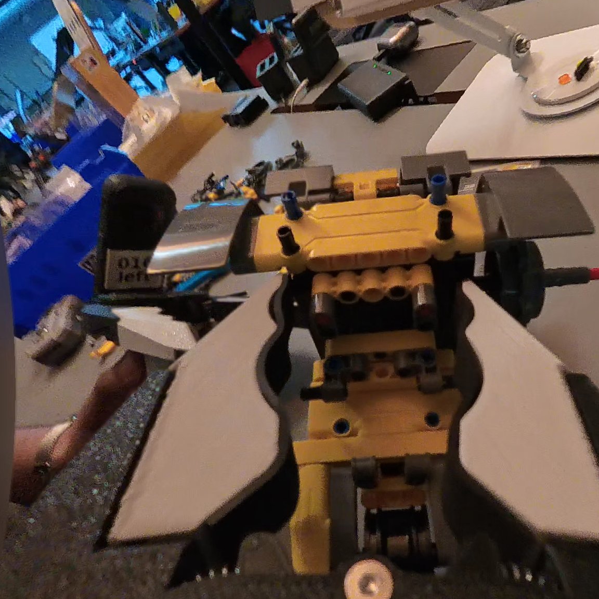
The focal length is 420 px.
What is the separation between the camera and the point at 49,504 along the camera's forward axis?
73 millimetres

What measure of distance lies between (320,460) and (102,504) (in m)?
0.081

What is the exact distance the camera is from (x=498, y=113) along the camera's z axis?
1.148 ft

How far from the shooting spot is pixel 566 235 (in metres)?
0.106

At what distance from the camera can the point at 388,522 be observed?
0.130 m

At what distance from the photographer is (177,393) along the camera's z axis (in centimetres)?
9.1

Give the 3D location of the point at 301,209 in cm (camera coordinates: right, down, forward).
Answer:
(0.2, -2.9, 14.2)

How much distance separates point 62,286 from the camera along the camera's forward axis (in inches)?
26.57

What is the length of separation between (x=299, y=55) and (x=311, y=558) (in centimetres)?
71.9

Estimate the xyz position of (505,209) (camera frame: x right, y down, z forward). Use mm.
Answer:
(63, -27, 119)

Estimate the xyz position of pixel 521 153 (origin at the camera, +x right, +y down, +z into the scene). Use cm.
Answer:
(17.2, -11.2, 30.0)

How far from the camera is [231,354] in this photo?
101mm

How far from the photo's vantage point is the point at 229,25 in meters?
4.078

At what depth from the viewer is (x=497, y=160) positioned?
32.2cm

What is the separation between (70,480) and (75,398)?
49.7cm
